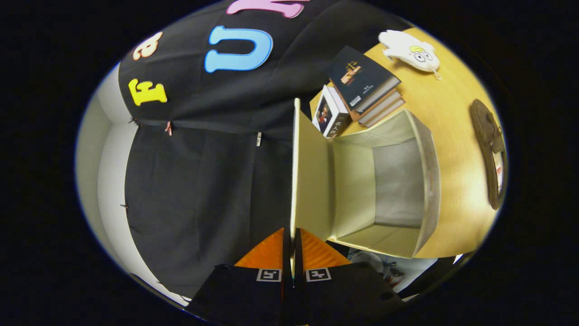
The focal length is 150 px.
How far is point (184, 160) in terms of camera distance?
800 millimetres

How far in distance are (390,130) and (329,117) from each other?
30.3cm

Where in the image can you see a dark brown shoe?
(488,154)

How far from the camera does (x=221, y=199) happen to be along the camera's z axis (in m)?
0.85

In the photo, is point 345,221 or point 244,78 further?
point 244,78

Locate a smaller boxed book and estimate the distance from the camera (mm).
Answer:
(330, 113), 483 mm

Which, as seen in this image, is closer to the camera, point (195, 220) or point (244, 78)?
point (244, 78)

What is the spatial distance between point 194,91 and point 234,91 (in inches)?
9.82

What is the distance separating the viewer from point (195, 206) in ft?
2.50

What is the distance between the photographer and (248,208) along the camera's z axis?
0.91 meters

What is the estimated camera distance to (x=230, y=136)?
983 millimetres

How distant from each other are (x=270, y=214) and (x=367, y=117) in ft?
2.84

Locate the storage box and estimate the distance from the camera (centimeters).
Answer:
(398,190), 29.3 centimeters

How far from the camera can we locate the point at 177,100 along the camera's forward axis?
1.971ft

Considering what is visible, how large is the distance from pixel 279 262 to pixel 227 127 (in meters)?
1.07

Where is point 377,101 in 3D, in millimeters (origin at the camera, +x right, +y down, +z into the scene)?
(213, -197, 296)

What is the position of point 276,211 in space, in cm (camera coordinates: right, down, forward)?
(-11.4, 33.4, 97.0)

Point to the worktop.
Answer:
(452, 136)

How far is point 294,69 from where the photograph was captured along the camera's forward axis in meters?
0.58

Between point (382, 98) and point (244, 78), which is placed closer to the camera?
point (382, 98)

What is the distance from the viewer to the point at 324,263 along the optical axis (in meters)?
0.08

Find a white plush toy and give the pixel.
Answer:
(409, 50)
